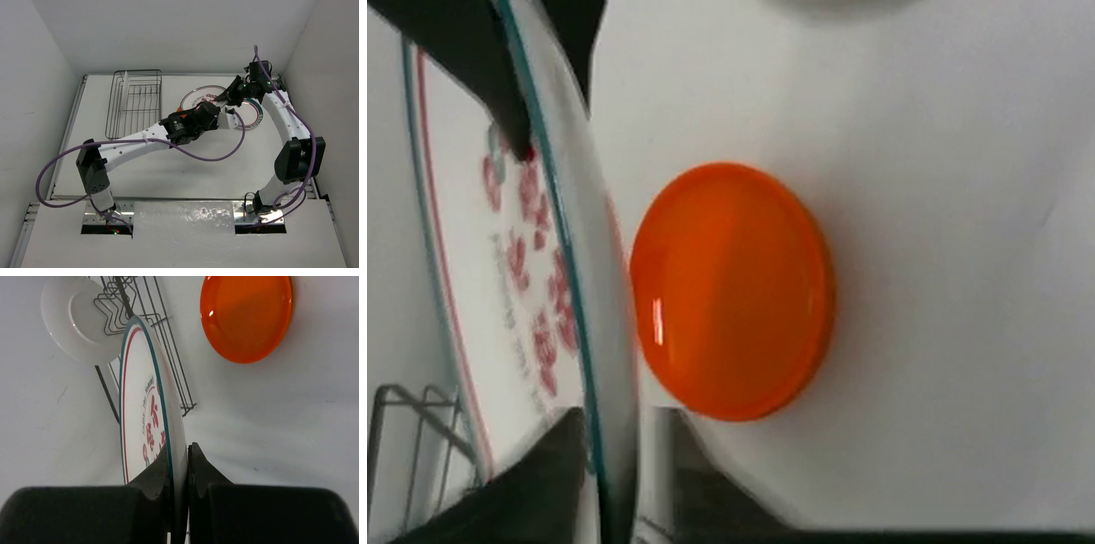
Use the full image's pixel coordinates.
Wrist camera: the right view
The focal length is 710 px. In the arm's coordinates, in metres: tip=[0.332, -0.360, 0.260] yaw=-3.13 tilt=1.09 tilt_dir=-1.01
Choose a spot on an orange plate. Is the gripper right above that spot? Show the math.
Orange plate: at (734, 288)
Going straight down, the gripper lands at: (1022, 368)
Offset right in the image ≈ -0.160 m
Offset up in the image ≈ 0.044 m
Image right, in the arm's axes = (cos(yaw), sin(yaw)) = (cos(-3.13), sin(-3.13)) = (-1.000, -0.012)
Image up, in the arm's axes = (-sin(yaw), cos(yaw)) = (0.012, -1.000)
Move = offset right · image right + offset up · image up = -0.160 · (-1.000, -0.012) + 0.044 · (0.012, -1.000) = (0.161, -0.042) m
New position = tip + move = (0.332, -0.360) + (0.161, -0.042) = (0.493, -0.402) m
Length of the move = √(0.161² + (-0.042)²) = 0.166 m
Lined up (within 0.02 m)? 0.166 ≥ 0.02, so no
